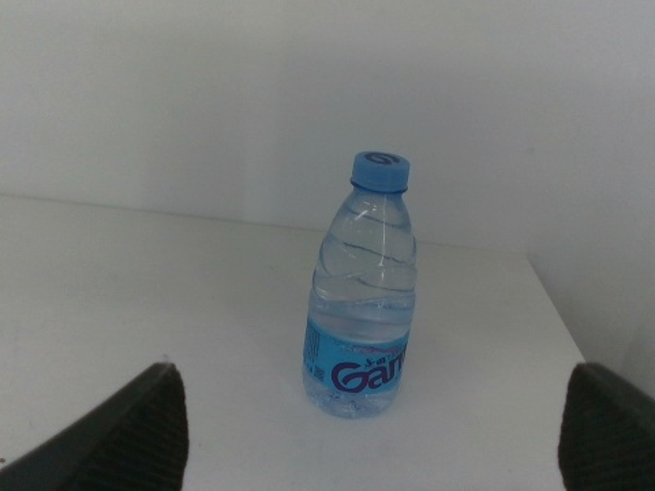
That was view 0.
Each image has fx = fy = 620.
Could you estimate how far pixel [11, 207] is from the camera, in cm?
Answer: about 62 centimeters
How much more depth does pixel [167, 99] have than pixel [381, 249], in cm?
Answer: about 25 centimeters
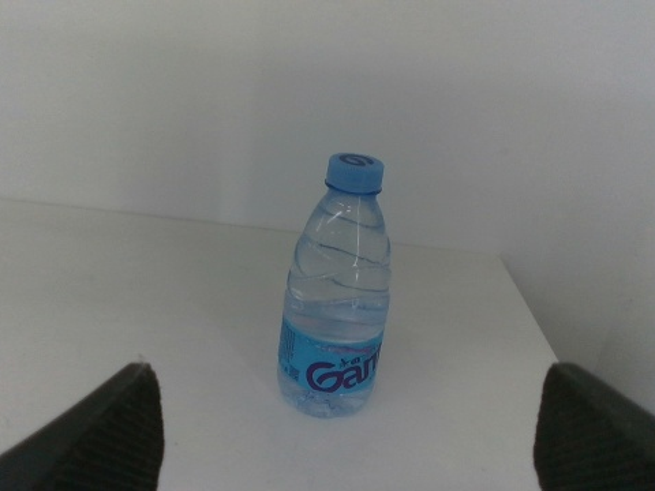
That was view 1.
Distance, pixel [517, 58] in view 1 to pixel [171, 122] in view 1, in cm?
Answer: about 33 centimeters
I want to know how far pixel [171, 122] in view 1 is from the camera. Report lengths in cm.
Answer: about 60 centimeters
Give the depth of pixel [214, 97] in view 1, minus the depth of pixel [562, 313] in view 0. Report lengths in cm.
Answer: -9 centimeters
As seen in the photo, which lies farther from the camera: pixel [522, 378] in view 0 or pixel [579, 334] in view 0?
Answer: pixel [579, 334] in view 0
